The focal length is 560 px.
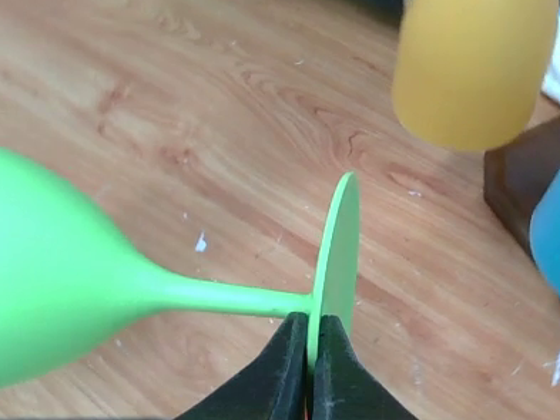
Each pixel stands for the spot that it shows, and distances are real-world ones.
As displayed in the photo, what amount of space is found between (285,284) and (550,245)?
18.5 cm

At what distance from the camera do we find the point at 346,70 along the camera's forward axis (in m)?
0.482

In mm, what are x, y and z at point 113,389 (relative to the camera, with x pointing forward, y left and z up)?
(348, 103, -112)

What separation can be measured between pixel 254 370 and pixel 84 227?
0.077m

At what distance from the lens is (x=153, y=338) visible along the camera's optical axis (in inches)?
14.32

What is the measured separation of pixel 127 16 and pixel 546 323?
0.452 metres

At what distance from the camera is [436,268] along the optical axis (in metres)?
0.371

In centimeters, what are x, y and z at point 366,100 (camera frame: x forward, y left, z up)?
(46.1, -7.2, 9.0)

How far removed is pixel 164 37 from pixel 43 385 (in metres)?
0.317

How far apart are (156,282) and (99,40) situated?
1.419ft

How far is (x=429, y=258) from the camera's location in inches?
14.78

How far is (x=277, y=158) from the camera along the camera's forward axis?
1.432 ft

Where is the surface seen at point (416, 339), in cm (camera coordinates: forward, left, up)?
(34.4, -8.8, -8.3)

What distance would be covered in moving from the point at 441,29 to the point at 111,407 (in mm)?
284

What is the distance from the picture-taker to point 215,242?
0.399m

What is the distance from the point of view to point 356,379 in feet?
0.311

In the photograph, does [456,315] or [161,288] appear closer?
[161,288]

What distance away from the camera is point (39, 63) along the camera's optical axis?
52.0cm

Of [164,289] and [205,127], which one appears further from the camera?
[205,127]

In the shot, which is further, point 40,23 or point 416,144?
point 40,23

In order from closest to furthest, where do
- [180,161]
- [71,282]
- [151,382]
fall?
[71,282]
[151,382]
[180,161]

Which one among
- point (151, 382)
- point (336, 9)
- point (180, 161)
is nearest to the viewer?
point (151, 382)

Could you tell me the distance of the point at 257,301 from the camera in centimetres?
15.0
